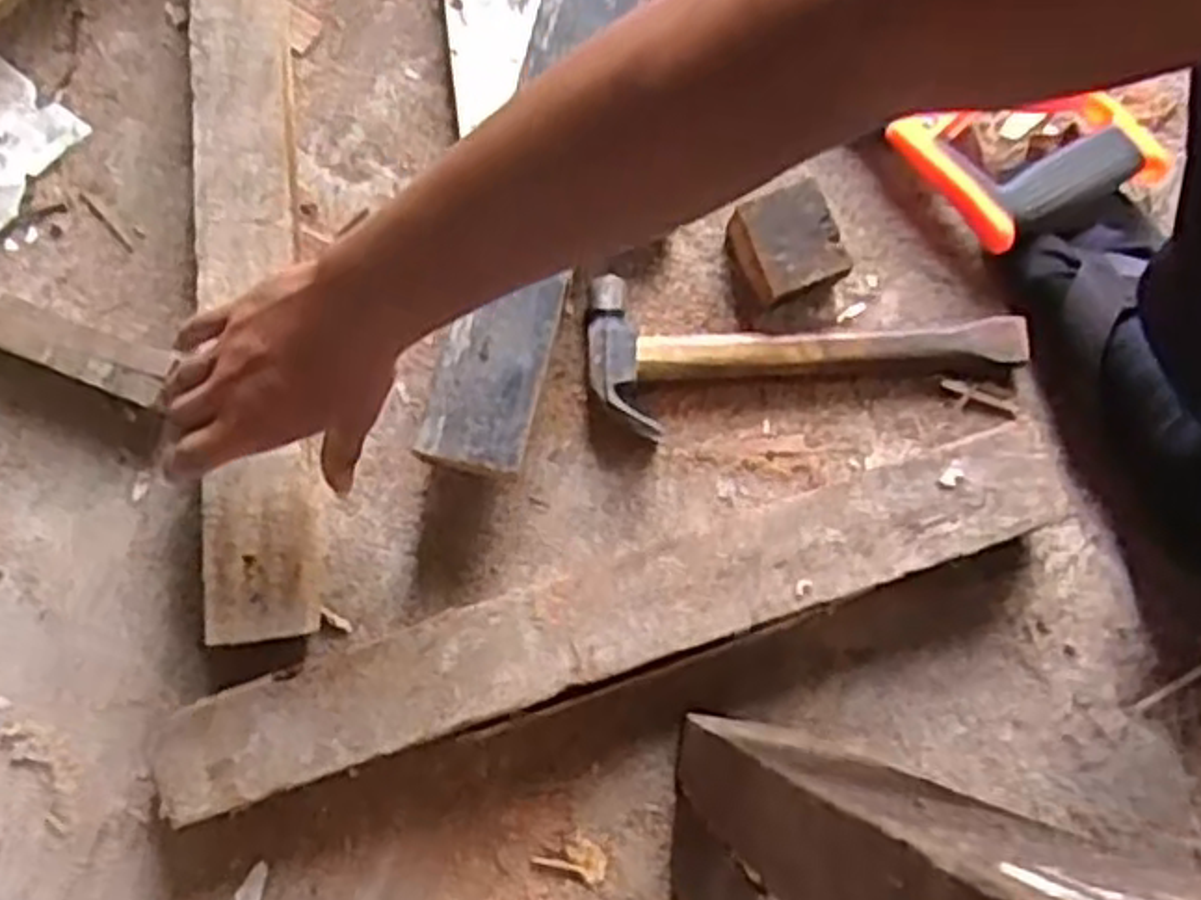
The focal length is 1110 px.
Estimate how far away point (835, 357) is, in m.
0.625
